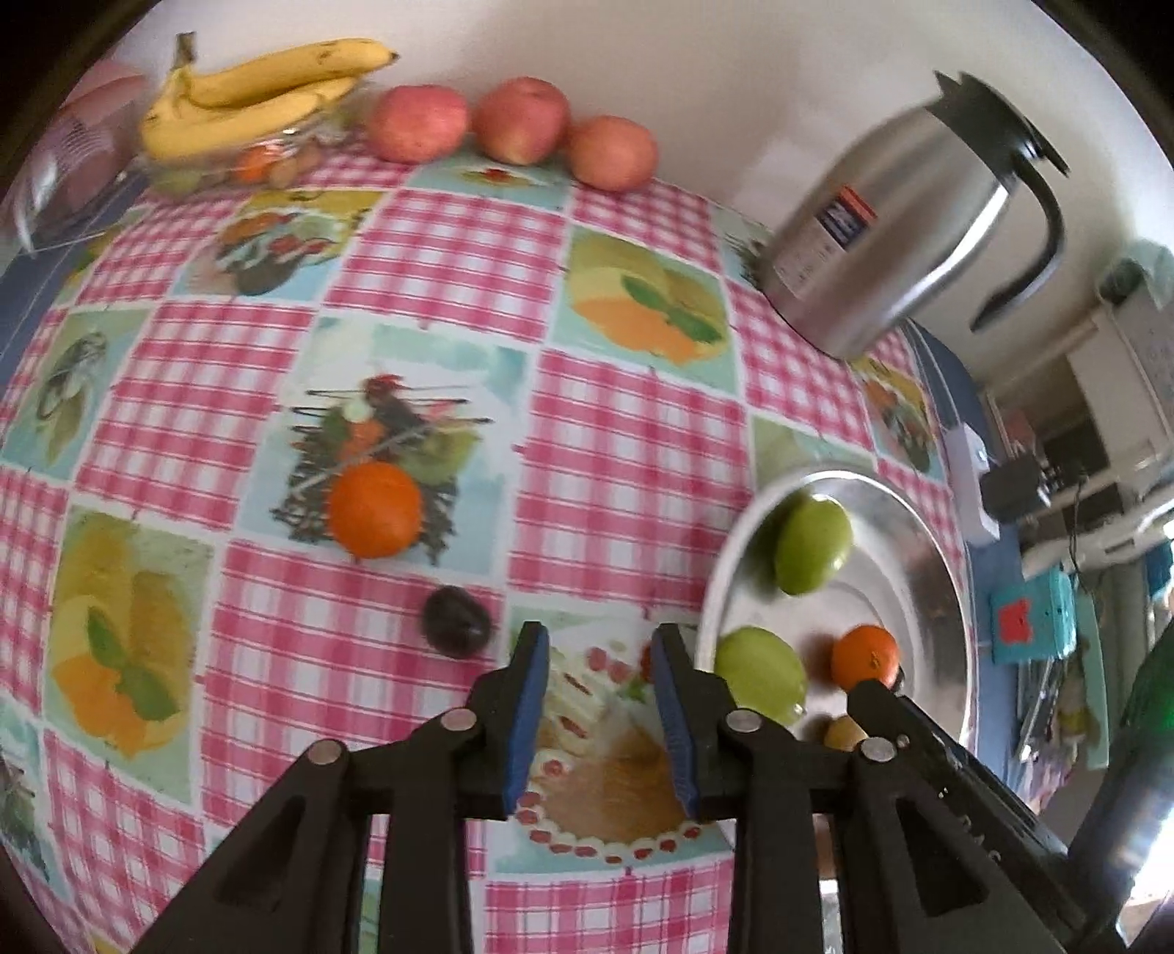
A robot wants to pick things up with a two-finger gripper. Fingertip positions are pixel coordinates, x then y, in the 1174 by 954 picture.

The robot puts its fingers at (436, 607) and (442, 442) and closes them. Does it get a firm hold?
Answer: No

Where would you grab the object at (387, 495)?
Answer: [[314, 550], [444, 489]]

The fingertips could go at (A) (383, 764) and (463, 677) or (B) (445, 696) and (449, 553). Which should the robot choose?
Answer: B

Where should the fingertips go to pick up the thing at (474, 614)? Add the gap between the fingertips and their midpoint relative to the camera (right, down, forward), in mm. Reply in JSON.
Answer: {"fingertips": [[393, 610], [514, 636]], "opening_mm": 48, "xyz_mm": [-53, 40, 160]}

